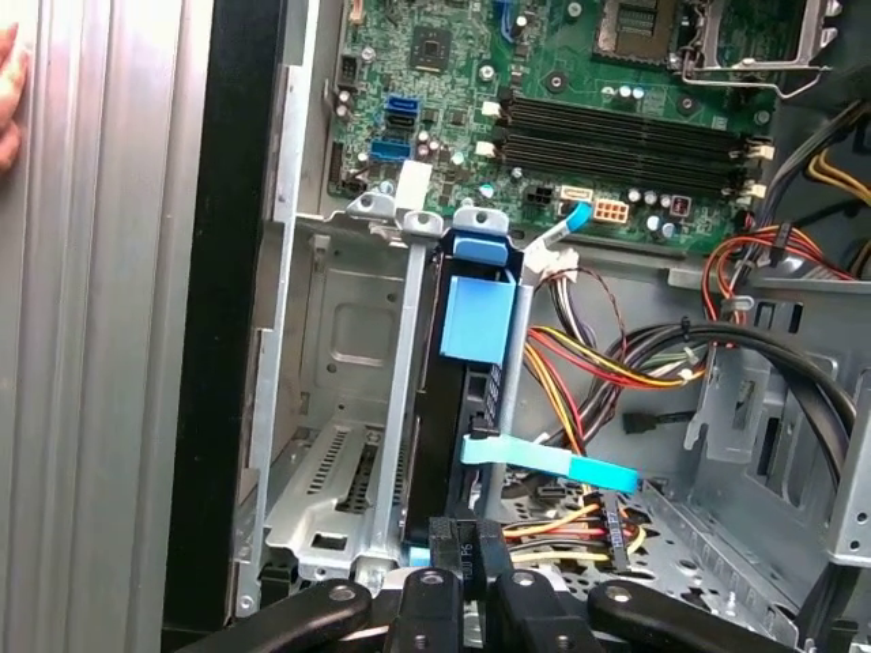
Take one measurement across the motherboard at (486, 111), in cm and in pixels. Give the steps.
Physical size ≈ 24.2 cm
Edges: (334, 101), (766, 131)
Size in pixels = sqrt((766 - 334)^2 + (131 - 101)^2) = 433 px
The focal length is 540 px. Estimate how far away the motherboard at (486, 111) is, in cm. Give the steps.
Distance from the camera = focal length * physical size / size in pixels = 540 * 24.2 / 433 = 30.2 cm
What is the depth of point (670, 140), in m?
0.297
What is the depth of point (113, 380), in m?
0.335
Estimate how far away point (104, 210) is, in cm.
32.1
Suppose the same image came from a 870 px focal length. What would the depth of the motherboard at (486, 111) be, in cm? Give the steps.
Distance from the camera = focal length * physical size / size in pixels = 870 * 24.2 / 433 = 48.6 cm
